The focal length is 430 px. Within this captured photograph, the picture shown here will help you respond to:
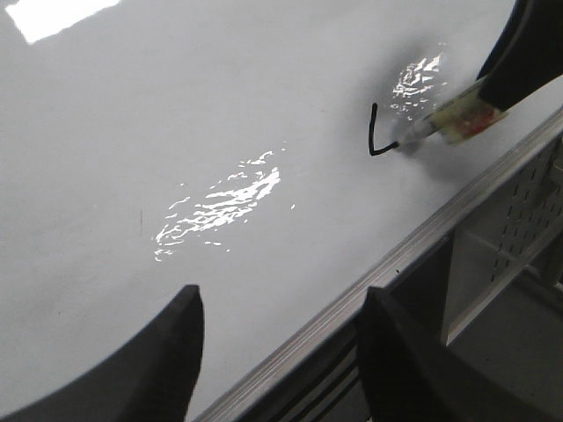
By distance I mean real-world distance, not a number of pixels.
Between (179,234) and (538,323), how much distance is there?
3.810 feet

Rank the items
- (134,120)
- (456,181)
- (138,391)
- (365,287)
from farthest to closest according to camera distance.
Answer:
(456,181)
(365,287)
(134,120)
(138,391)

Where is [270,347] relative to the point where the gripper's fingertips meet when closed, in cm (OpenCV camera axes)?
(-0.8, 7.3, 18.3)

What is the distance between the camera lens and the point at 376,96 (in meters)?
0.342

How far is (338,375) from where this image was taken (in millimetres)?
460

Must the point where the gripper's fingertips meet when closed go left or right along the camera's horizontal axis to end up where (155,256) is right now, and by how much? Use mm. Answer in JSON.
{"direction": "left", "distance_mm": 79}

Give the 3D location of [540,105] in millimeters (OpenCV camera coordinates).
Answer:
(241, -82, 408)

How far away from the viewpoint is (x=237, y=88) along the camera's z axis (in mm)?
299

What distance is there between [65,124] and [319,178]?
0.170 metres

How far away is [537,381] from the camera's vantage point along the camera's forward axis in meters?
1.028

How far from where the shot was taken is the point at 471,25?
0.380 meters

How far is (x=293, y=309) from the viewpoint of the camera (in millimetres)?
307

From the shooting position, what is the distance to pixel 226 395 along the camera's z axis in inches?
11.21

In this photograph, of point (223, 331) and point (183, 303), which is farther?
point (223, 331)

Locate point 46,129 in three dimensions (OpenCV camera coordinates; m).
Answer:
(-0.138, -0.037, 0.256)

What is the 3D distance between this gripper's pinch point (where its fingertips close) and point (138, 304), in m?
0.179

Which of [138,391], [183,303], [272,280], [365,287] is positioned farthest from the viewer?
[365,287]

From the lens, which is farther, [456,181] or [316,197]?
[456,181]

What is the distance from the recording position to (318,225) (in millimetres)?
318

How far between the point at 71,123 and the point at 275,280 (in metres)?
0.164

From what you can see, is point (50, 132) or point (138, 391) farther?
point (50, 132)

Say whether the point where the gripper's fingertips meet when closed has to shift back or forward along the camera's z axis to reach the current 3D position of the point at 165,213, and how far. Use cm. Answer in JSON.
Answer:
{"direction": "forward", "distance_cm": 16.1}

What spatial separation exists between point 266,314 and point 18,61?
0.714ft

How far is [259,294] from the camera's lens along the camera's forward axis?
0.298 metres

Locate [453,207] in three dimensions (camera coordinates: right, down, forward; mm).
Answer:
(142, 12, 361)

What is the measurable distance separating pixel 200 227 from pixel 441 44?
252 millimetres

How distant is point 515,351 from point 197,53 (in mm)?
1131
